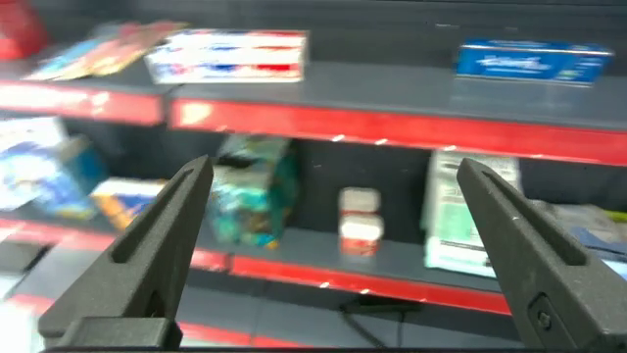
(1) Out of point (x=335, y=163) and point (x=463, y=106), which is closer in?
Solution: Point (x=463, y=106)
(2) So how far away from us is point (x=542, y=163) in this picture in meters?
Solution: 0.775 m
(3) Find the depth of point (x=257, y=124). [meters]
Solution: 0.446 m
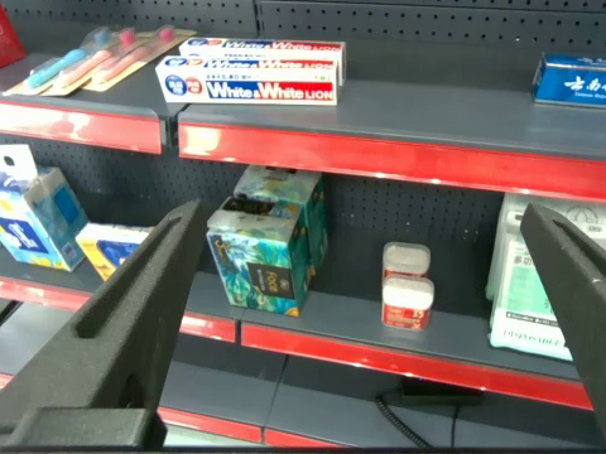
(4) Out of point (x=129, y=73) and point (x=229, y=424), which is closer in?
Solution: Point (x=129, y=73)
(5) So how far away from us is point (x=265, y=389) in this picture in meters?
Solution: 1.051 m
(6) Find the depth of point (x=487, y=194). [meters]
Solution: 0.793 m
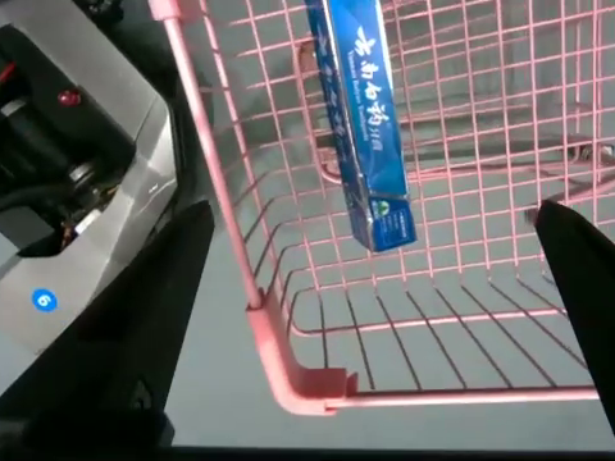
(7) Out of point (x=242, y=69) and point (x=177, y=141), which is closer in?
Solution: Point (x=177, y=141)
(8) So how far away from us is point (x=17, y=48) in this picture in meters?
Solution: 0.727 m
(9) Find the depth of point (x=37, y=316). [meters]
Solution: 0.918 m
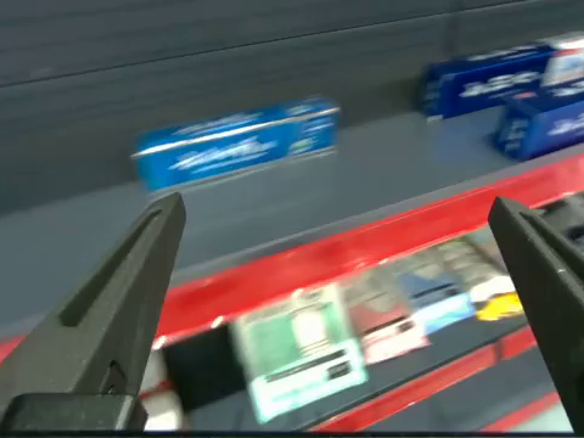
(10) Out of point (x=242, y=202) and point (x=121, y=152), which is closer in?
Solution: Point (x=242, y=202)
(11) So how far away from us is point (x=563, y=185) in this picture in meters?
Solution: 0.399 m
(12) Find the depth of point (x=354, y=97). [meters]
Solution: 0.509 m
